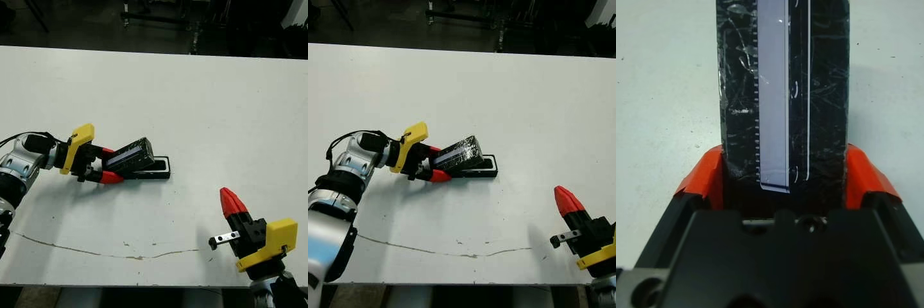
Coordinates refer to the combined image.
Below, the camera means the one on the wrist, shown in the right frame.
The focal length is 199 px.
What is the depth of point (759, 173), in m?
0.098
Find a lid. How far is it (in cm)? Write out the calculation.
Pixel: (784, 79)
Edge pixels: (720, 105), (847, 105)
Span in the image = 847 - 720 = 127 px
Physical span ≈ 6.1 cm
Depth = focal length · physical span / span in the image = 199 · 6.1 / 127 = 9.6 cm
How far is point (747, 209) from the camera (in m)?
0.100
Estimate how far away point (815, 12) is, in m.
0.087
